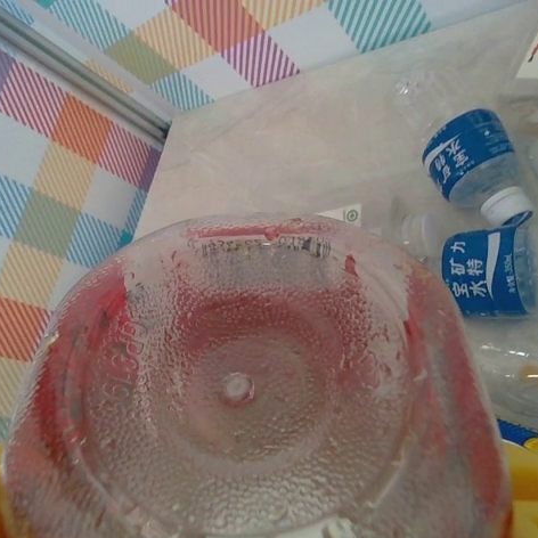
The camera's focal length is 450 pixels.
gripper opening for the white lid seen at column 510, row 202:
0.02 m
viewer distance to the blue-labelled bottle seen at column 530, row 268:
0.29 m
